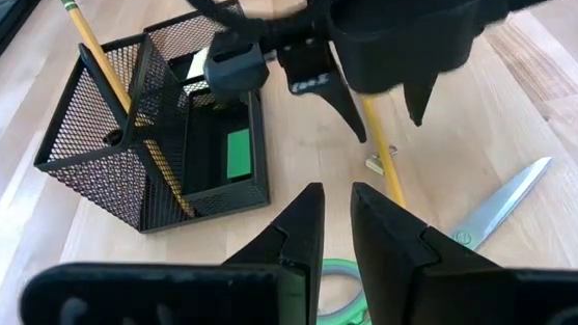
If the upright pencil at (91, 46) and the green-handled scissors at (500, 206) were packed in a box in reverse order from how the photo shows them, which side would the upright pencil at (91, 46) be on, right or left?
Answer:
Right.
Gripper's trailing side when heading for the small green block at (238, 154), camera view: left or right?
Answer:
Right.
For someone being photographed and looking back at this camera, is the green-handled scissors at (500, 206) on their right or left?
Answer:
Left.
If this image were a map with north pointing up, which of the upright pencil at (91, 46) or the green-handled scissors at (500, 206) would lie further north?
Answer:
The upright pencil.
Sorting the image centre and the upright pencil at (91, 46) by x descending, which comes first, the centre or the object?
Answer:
The centre.
